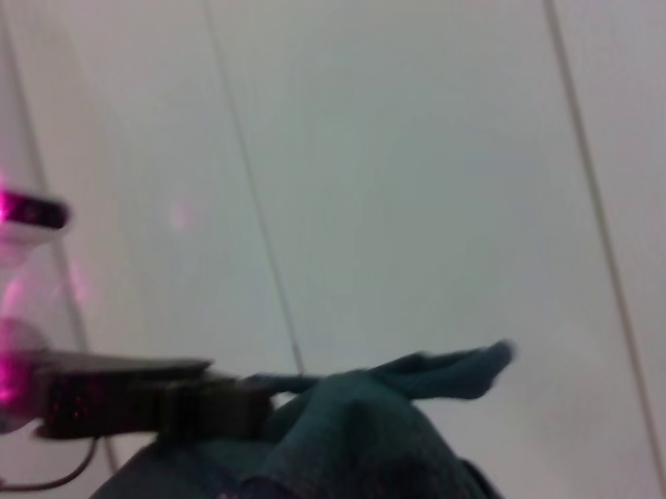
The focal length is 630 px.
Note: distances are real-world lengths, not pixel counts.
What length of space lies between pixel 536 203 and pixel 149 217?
52.9cm

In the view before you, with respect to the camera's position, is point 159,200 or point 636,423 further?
point 159,200

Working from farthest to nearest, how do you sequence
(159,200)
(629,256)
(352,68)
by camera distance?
1. (159,200)
2. (352,68)
3. (629,256)

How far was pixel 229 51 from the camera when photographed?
623mm

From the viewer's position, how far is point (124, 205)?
82.1 cm

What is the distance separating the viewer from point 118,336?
89.5 cm

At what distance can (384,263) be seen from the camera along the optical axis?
1.750 feet

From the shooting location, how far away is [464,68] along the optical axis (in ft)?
1.448

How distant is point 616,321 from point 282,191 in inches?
12.90

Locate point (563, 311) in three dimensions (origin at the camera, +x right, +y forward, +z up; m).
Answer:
(0.150, 0.425, -0.039)

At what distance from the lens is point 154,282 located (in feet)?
2.673

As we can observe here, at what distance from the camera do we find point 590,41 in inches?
14.85

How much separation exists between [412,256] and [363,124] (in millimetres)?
116

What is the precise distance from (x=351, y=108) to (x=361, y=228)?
10.1 centimetres

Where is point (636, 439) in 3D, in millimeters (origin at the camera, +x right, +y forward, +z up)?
(190, 407, -120)

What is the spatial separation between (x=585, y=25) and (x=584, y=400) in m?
0.241

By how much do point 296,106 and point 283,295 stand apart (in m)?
0.192

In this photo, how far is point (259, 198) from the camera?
0.639 m

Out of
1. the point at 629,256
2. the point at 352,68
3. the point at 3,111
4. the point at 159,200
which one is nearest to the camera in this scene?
the point at 629,256

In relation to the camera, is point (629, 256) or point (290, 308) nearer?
point (629, 256)

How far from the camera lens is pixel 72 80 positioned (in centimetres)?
85.3

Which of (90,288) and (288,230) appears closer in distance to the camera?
(288,230)

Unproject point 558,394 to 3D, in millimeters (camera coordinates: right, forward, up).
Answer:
(152, 442, -99)
